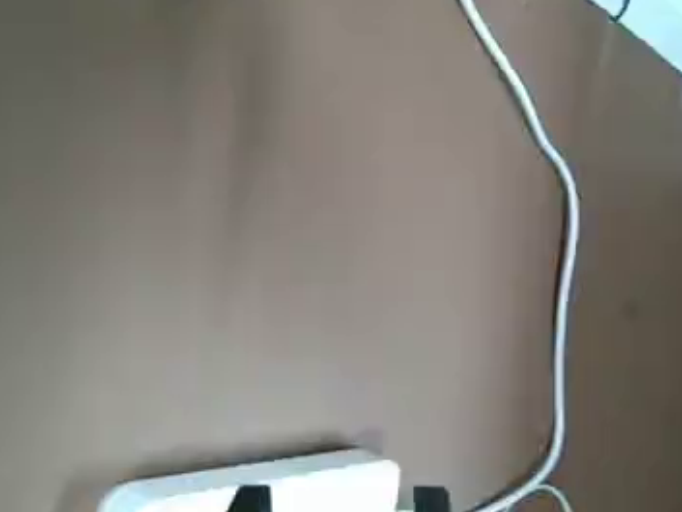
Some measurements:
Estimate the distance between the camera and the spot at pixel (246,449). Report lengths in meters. ~0.405m.
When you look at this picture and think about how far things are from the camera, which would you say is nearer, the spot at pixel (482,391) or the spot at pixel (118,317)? The spot at pixel (118,317).
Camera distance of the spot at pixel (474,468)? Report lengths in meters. ~0.573m.
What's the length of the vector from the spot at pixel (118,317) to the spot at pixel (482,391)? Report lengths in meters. ~0.317m.
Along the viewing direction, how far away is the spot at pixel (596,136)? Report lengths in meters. ~0.671m.
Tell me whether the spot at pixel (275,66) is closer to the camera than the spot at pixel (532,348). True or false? True.
